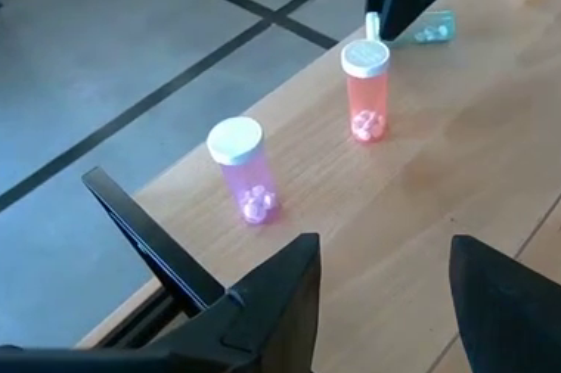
(1) To bring the pink bottle at (244, 170) horizontally closer to the upright red-orange bottle at (366, 92), is moving it rightward in the image the wrong way?
A) yes B) no
Solution: B
(2) After exchanging the two side halves of this picture, would the right half contain the upright red-orange bottle at (366, 92)?
A) yes B) no
Solution: B
